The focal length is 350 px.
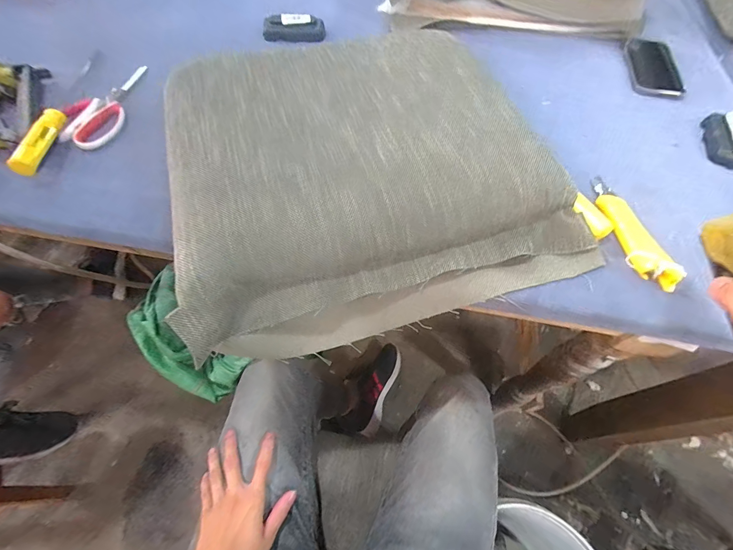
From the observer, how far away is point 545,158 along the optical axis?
39.9 centimetres

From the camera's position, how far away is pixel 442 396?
1.910ft

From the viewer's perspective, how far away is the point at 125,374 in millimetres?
1111

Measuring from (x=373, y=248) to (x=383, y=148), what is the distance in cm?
12.4

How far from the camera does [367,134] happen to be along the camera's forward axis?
1.344ft

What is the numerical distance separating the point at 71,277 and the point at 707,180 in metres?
1.478

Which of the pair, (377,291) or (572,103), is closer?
(377,291)

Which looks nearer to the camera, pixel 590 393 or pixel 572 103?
pixel 572 103

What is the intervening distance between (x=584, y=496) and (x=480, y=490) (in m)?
0.716

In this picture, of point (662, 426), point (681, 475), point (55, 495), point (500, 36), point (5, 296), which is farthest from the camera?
point (681, 475)

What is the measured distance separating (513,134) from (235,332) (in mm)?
382

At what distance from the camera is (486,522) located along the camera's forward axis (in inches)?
18.49

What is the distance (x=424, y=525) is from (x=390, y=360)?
597 mm

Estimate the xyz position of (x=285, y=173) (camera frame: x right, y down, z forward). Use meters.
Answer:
(-0.085, -0.107, 0.370)

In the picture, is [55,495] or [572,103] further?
[55,495]

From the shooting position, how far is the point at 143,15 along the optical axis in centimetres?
65.3

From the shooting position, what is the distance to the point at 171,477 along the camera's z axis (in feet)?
3.155

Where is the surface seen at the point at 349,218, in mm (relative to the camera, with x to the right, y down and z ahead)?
(-18, -57, 356)

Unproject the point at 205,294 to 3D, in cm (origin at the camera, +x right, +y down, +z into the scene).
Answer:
(-14.3, 1.8, 31.0)

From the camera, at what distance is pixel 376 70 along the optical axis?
1.572ft

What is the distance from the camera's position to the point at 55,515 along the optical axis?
2.951 ft

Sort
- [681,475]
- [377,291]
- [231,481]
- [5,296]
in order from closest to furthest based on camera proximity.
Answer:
[377,291] → [231,481] → [5,296] → [681,475]

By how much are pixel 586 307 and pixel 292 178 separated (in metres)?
0.345
